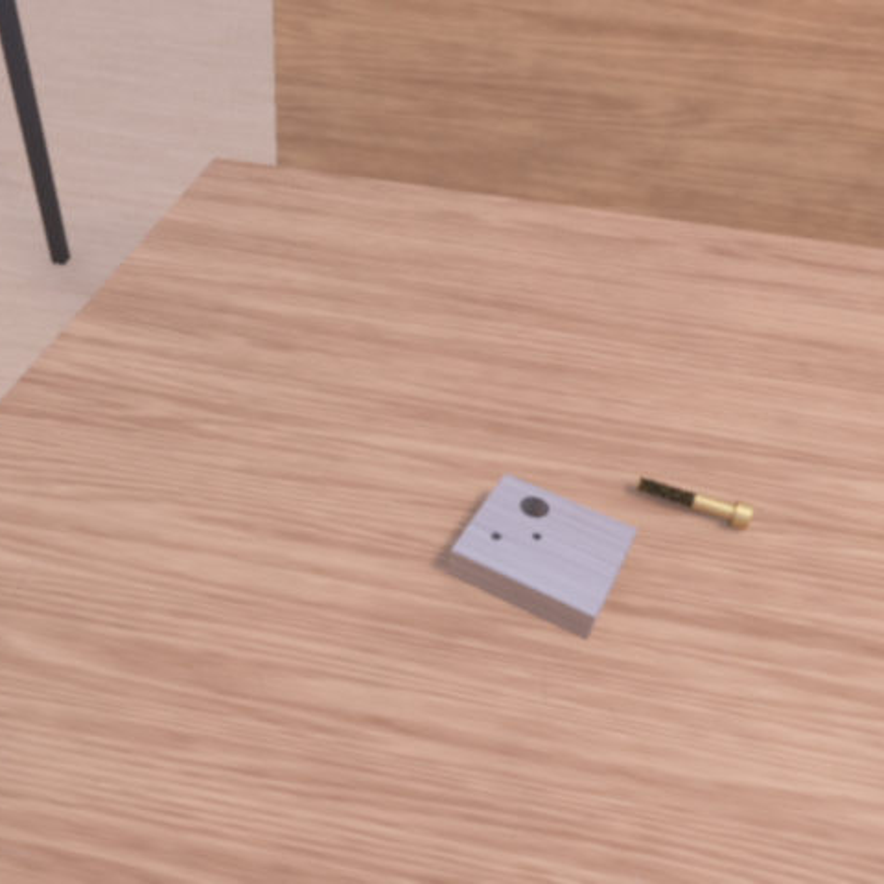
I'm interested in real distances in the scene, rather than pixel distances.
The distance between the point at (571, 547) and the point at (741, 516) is 8.6 cm.
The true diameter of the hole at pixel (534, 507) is 1.3 cm.
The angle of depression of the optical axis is 41 deg.
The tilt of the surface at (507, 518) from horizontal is 0 deg.
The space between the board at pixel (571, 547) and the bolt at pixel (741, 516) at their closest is 3.4 cm.
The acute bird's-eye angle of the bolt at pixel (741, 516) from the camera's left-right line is 20 deg.
